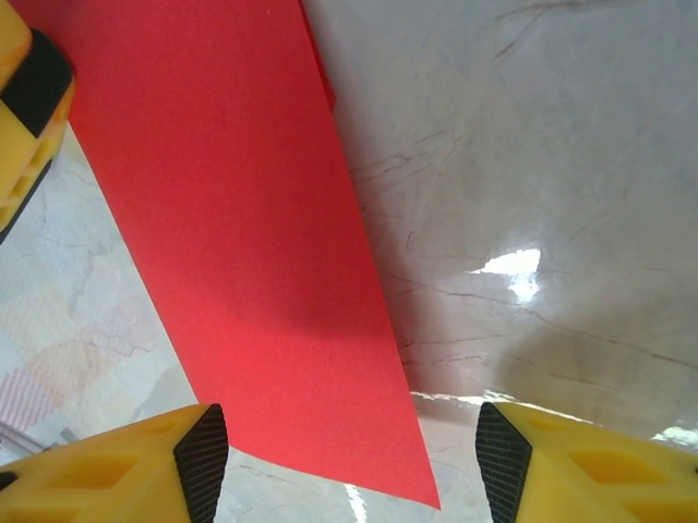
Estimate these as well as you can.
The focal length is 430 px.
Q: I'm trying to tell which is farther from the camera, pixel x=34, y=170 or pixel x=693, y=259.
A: pixel x=34, y=170
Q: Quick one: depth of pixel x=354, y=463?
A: roughly 0.136 m
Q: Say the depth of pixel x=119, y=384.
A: roughly 0.222 m
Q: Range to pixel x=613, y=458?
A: roughly 0.069 m
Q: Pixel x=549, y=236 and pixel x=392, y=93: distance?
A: roughly 0.038 m
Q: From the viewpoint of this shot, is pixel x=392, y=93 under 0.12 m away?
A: yes
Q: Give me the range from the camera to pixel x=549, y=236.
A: roughly 0.074 m
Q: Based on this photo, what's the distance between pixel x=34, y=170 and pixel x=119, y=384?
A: roughly 0.132 m
